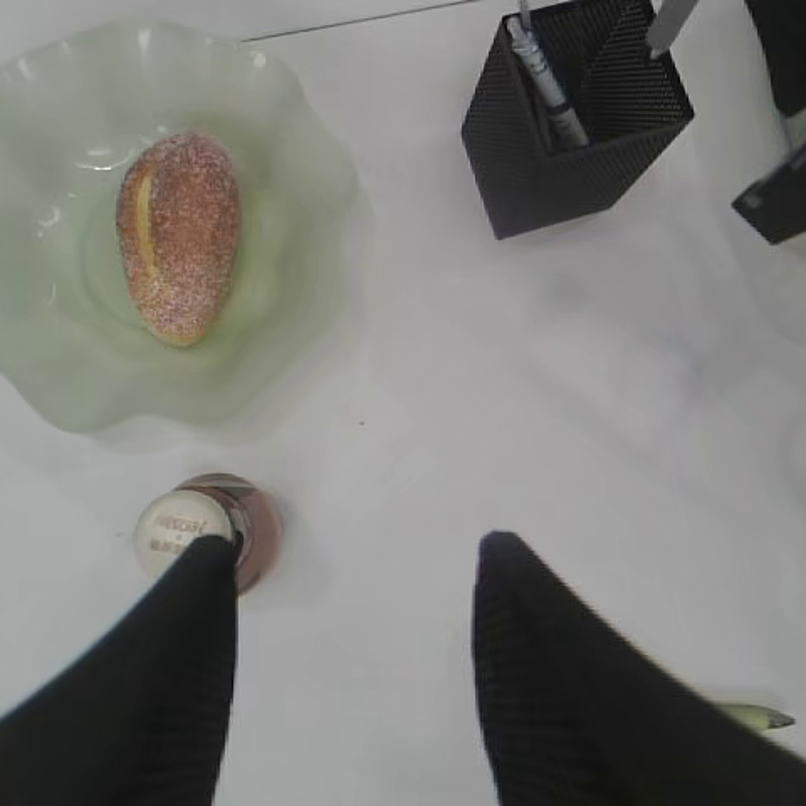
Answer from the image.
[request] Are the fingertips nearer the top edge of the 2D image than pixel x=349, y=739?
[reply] Yes
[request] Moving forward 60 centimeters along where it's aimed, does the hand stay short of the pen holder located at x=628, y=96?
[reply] No
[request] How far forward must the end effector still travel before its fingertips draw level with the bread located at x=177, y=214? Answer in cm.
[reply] 30.8
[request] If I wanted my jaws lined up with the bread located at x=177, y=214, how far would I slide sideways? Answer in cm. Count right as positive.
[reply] -8.5
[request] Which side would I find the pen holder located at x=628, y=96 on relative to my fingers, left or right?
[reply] right
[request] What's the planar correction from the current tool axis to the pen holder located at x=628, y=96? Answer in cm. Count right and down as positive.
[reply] (14.4, -5.3)
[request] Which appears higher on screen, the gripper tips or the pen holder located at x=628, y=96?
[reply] The pen holder located at x=628, y=96
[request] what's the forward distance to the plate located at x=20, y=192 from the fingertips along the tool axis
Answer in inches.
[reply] 14.1
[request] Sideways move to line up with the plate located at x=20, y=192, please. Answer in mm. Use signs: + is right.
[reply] -179
